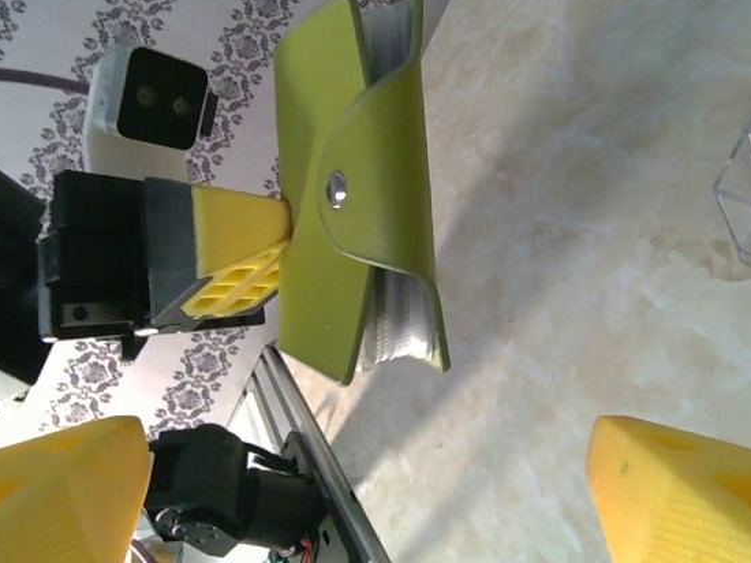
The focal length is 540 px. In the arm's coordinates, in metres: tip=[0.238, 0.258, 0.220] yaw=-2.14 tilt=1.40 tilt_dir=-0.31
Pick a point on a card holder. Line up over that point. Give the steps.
Card holder: pixel (351, 179)
Where the gripper would land: right of the image
Gap right in the image ~ -0.002 m
Gap up in the image ~ 0.076 m
Image right, in the arm's axes = (cos(yaw), sin(yaw)) = (cos(-2.14), sin(-2.14)) = (-0.539, -0.842)
Image up, in the arm's axes = (-sin(yaw), cos(yaw)) = (0.842, -0.539)
Move = gap right * image right + gap up * image up = -0.002 * (-0.539, -0.842) + 0.076 * (0.842, -0.539) = (0.065, -0.039) m
Goal = tip + move = (0.238, 0.258) + (0.065, -0.039) = (0.303, 0.219) m
Distance to move = sqrt(0.065**2 + (-0.039)**2) = 0.076 m
Lined up before moving (within 0.02 m)? 0.076 >= 0.02, so no
